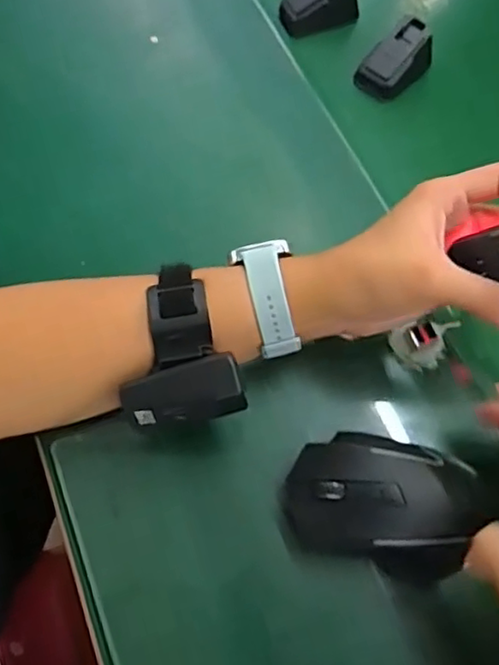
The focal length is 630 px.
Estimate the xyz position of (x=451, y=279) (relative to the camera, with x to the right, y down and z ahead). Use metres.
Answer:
(0.107, -0.029, 0.340)

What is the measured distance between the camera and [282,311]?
0.379 meters

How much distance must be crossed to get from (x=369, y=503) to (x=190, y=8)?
0.461 m

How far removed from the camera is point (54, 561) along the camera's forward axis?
646 millimetres

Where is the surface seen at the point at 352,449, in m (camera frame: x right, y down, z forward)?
(0.059, 0.068, 0.375)

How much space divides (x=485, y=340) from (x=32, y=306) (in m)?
0.325

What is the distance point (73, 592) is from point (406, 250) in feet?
1.613

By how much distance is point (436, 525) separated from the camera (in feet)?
1.152

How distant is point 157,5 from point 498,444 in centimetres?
47.3

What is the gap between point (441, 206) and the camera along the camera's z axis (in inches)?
14.29

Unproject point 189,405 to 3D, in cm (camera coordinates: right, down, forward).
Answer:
(-3.5, 4.0, 35.5)

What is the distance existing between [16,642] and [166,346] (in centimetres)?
40.5

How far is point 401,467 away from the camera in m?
0.365

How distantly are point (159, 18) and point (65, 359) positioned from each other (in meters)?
0.361

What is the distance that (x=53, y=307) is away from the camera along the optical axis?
377 mm

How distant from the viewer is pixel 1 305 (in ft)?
1.224

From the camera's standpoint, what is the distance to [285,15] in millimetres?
557

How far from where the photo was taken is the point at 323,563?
0.401 metres
